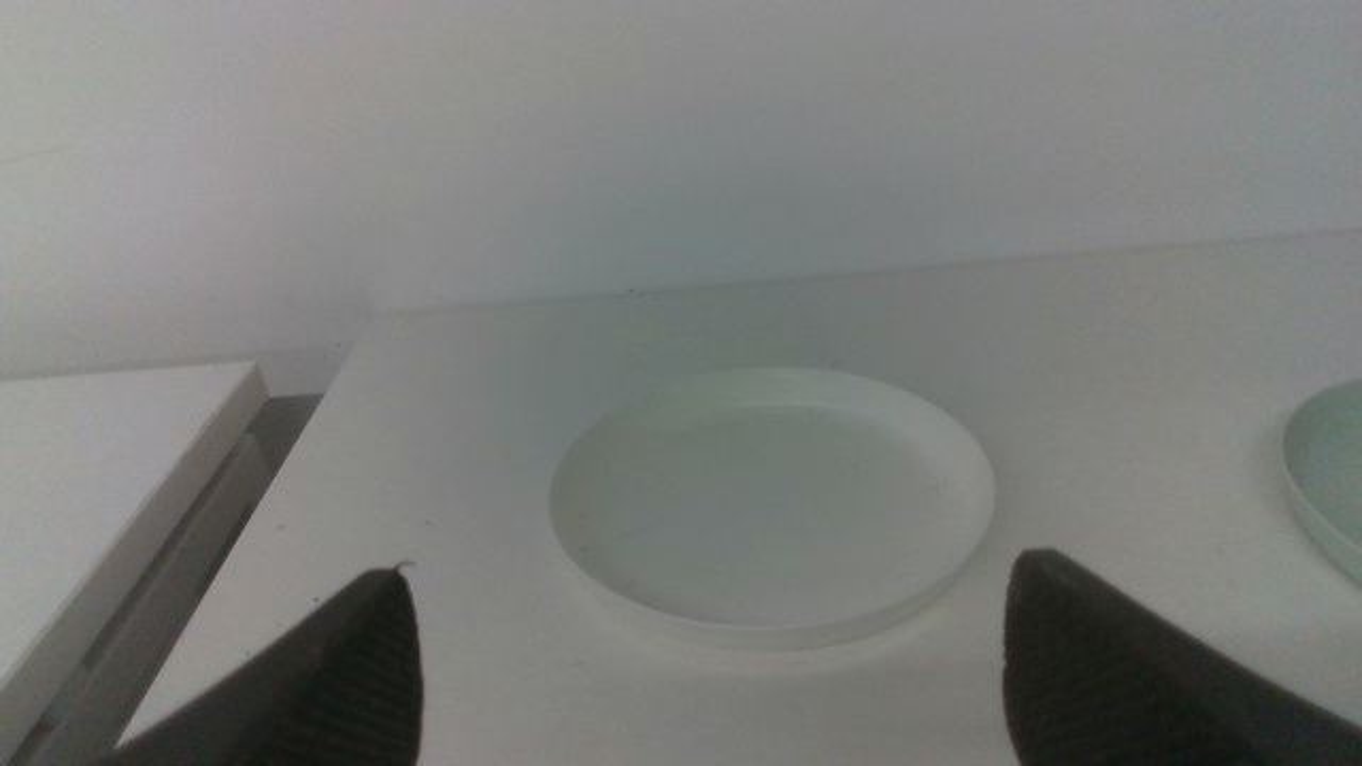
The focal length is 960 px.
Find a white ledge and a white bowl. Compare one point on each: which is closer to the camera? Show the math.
White ledge: pixel (107, 479), depth ≈ 47.1 cm
White bowl: pixel (771, 494), depth ≈ 41.7 cm
Comparison: 41.7 < 47.1
Answer: white bowl
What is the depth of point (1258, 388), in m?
0.462
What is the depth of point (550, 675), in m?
0.337
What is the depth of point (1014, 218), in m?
0.617
